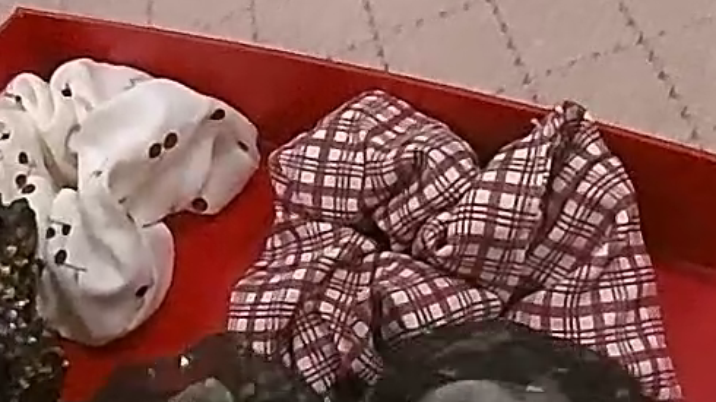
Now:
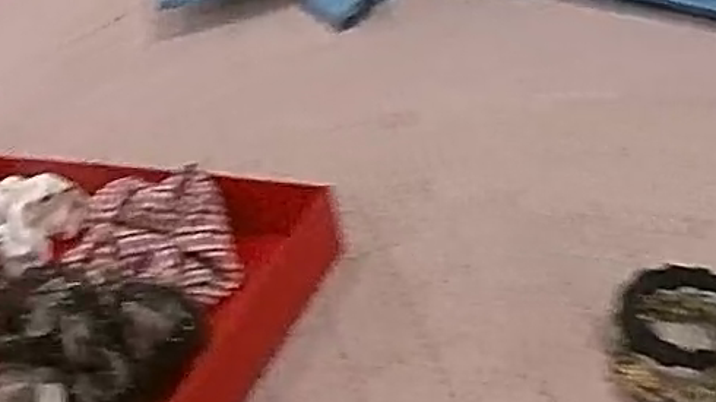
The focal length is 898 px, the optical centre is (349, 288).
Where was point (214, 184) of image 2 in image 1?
[616, 160]
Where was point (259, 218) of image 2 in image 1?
[707, 242]
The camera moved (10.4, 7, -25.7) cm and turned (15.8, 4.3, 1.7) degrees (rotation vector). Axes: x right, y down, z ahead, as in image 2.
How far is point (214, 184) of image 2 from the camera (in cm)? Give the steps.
Match in image 1: (616, 160)
Lens distortion: too large to triangulate
Depth by eye ≈ 43.0 cm
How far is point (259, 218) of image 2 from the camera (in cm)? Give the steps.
Match in image 1: (707, 242)
Lens distortion: too large to triangulate
Depth by eye ≈ 43.0 cm
